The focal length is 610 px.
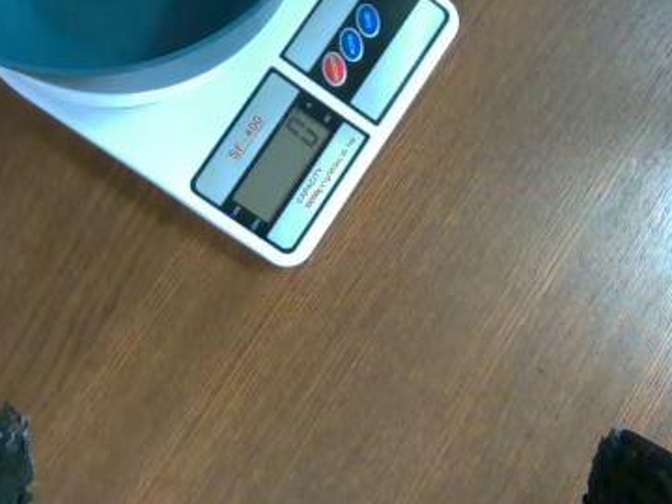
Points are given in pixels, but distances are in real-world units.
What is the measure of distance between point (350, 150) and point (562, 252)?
0.385ft

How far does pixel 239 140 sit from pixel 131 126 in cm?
4.9

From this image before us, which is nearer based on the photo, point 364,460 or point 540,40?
point 364,460

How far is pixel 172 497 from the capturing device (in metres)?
0.277

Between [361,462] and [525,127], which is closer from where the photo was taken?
[361,462]

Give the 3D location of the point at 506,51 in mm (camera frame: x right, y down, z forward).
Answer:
(87, -103, 310)

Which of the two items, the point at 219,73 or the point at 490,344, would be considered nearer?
the point at 219,73

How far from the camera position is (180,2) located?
25.6 cm

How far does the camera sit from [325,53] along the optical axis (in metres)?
0.282

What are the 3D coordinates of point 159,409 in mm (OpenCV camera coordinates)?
(-82, 73, 281)

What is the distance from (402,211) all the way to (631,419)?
150mm

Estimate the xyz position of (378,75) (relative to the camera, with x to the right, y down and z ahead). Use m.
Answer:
(0.020, -0.083, 0.286)

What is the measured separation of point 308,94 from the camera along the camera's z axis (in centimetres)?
28.0

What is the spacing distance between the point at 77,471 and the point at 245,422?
3.13 inches

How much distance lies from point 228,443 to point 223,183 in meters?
0.120

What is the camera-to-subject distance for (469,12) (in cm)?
31.1

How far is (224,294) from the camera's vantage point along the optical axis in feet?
0.944

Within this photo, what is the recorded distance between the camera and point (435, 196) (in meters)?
0.300

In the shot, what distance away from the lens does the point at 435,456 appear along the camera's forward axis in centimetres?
28.8

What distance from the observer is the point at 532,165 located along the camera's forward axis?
305 mm

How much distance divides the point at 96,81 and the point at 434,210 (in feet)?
0.547
